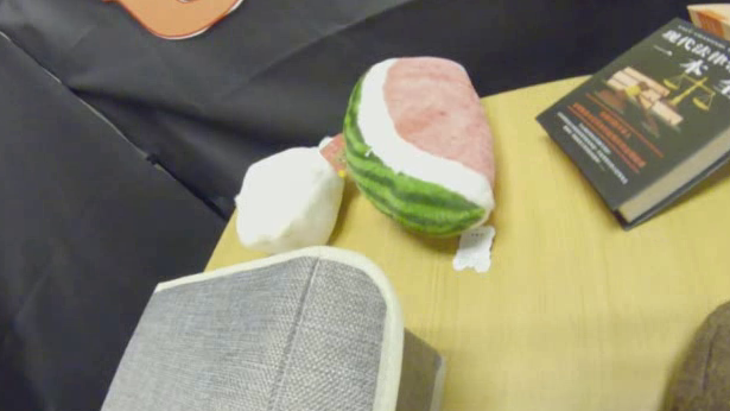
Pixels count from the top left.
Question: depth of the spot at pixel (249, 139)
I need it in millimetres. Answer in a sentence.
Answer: The z-distance from the camera to the spot at pixel (249, 139) is 817 millimetres.

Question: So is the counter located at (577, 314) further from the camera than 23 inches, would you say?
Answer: no

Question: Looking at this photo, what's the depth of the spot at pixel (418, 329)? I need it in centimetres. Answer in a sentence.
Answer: From where the picture was taken, the spot at pixel (418, 329) is about 32.2 centimetres away.

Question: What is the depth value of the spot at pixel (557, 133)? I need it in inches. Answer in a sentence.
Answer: The spot at pixel (557, 133) lies at roughly 14.4 inches from the camera.

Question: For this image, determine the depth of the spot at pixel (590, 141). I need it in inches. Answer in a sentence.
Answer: In camera coordinates, the spot at pixel (590, 141) has a depth of 12.6 inches.

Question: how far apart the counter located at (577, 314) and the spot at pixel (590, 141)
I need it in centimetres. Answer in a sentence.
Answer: The estimated distance from the spot at pixel (590, 141) to the counter located at (577, 314) is 18.8 centimetres.

